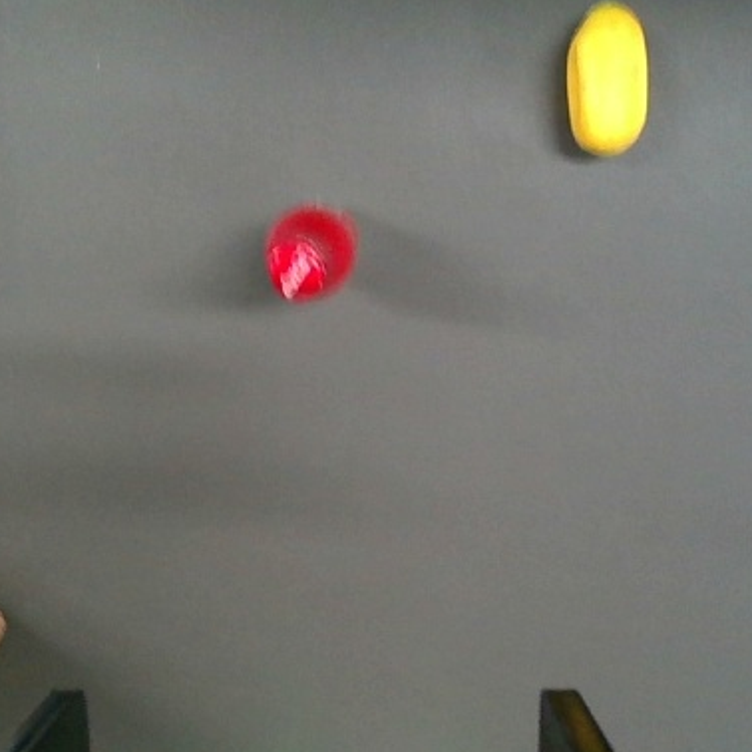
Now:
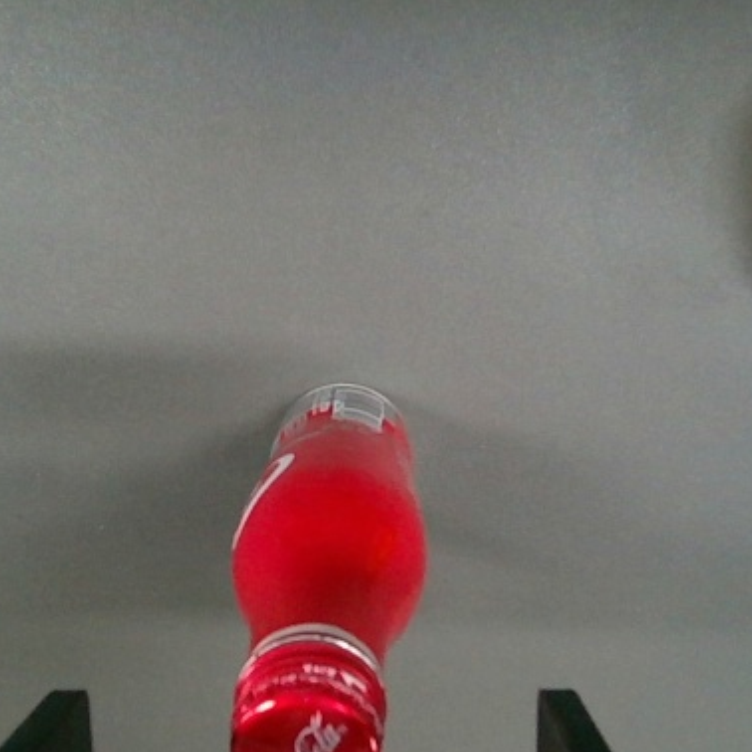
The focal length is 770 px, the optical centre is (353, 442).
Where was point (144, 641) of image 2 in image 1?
[203, 350]
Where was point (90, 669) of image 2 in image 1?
[172, 367]
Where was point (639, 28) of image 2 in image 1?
[486, 5]
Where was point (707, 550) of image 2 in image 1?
[524, 307]
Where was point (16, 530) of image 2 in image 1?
[135, 279]
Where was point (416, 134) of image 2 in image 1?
[366, 58]
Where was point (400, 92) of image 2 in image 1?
[358, 35]
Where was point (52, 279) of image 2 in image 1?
[164, 132]
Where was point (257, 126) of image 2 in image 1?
[280, 50]
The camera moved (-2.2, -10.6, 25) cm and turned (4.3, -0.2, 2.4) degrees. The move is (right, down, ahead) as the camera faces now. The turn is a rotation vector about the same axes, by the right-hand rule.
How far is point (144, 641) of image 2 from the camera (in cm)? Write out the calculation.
Match in image 1: (203, 350)
Lens distortion: small
Corrected for the turn = (203, 350) rotated by (-4.3, 0.2, -2.4) degrees = (204, 414)
Parallax in y = 414 - 641 = -227 px
Pixels from centre = 414 - 442 = -28 px
Depth = (focal length × move down - pixels from centre × move ahead) / parallax = (770 × (-10.6) - (-28) × 25) / (-227) = (-8162 - (-700)) / (-227) = -7462 / (-227) = 32.9 cm
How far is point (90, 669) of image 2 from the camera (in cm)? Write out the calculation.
Match in image 1: (172, 367)
Lens distortion: small
Corrected for the turn = (172, 367) rotated by (-4.3, 0.2, -2.4) degrees = (174, 433)
Parallax in y = 433 - 669 = -236 px
Pixels from centre = 433 - 442 = -9 px
Depth = (focal length × move down - pixels from centre × move ahead) / parallax = (770 × (-10.6) - (-9) × 25) / (-236) = (-8162 - (-225)) / (-236) = -7937 / (-236) = 33.6 cm
